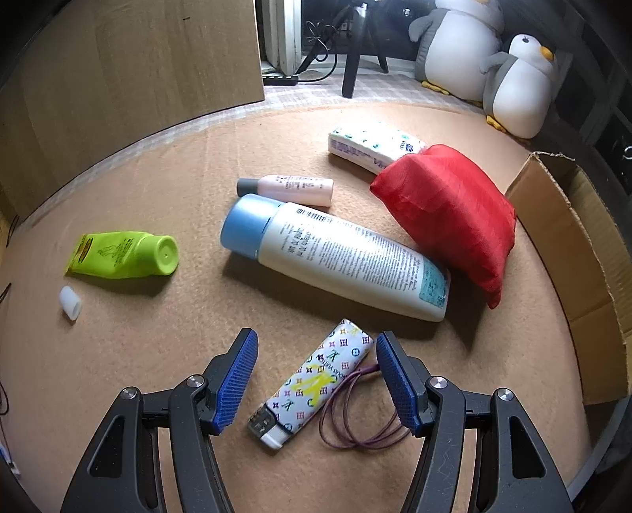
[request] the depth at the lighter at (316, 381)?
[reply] 11.4 centimeters
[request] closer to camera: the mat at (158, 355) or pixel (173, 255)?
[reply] the mat at (158, 355)
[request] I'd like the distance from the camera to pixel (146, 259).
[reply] 12.9 centimeters
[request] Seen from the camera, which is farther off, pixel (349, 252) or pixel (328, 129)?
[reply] pixel (328, 129)
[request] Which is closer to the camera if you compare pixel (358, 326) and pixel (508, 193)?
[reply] pixel (358, 326)
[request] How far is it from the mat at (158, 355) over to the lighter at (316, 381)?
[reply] 10.3 centimeters
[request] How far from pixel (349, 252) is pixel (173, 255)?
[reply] 11.8 centimeters
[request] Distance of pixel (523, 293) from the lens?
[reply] 14.8 centimeters
